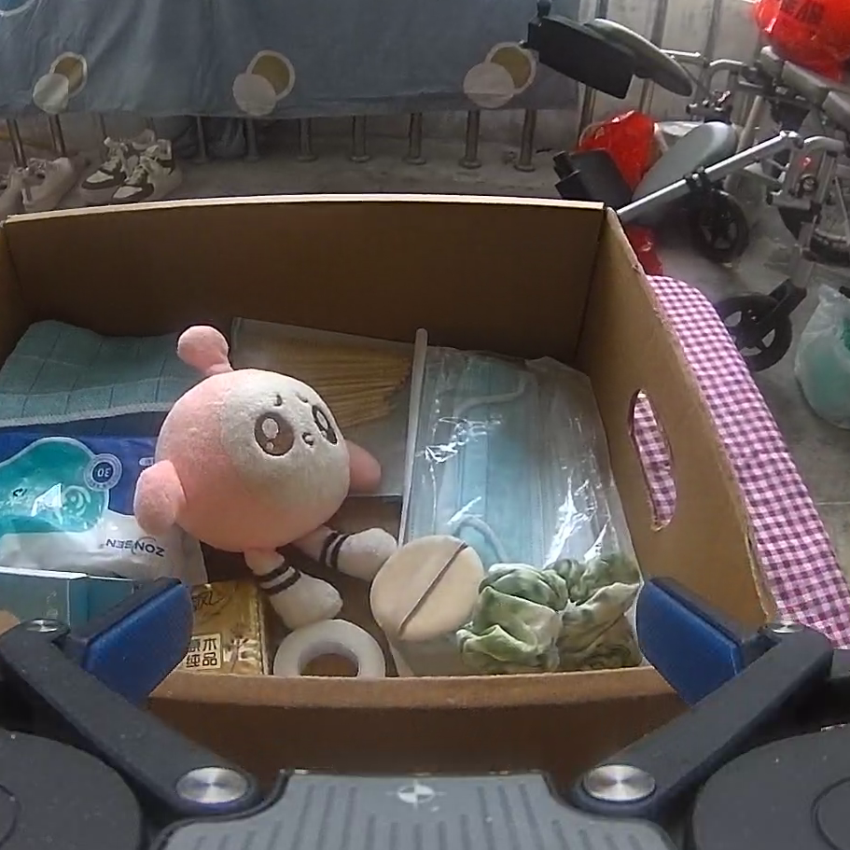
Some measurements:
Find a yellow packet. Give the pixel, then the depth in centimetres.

x=227, y=632, 27.8 cm

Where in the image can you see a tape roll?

x=329, y=643

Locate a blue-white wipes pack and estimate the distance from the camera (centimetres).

x=59, y=501, 30.8 cm

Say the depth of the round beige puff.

Around 29.6 cm.

